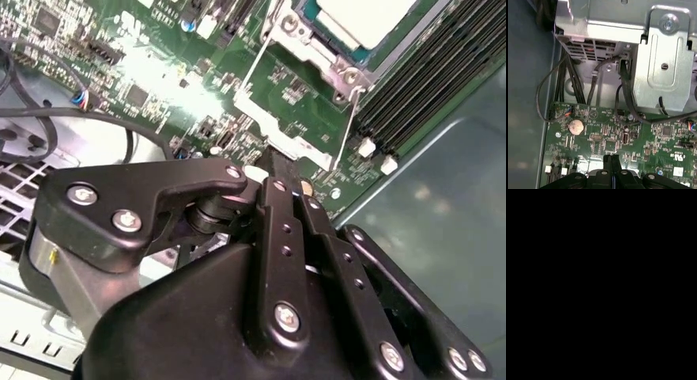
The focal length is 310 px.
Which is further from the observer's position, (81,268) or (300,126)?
(300,126)

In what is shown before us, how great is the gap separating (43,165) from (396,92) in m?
0.240

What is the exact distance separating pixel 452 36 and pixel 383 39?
3.8cm

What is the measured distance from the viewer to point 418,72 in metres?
0.183

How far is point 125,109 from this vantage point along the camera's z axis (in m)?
0.197

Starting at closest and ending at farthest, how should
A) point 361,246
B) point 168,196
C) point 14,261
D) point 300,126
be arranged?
1. point 168,196
2. point 361,246
3. point 14,261
4. point 300,126

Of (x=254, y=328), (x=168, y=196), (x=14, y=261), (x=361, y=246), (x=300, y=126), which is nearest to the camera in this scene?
(x=254, y=328)

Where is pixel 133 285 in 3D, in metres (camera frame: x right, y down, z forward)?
(-0.027, 0.022, 0.072)

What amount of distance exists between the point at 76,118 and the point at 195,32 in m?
0.105

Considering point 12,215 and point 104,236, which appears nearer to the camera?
point 104,236

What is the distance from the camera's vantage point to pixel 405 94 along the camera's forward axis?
0.616ft

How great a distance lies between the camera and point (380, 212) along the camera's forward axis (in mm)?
210

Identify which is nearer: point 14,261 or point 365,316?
point 365,316

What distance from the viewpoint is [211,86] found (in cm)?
19.0

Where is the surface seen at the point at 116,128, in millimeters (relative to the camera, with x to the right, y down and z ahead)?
(-94, -41, 216)

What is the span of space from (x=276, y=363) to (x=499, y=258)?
27.6cm

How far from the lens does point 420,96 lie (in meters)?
0.188

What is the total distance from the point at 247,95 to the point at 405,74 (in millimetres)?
93

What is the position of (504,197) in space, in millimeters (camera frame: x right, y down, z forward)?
(162, 6, 199)

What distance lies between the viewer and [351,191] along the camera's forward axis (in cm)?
22.7

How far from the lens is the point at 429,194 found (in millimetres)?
195

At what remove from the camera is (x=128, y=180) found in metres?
0.086

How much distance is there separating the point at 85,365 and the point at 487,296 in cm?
34.1
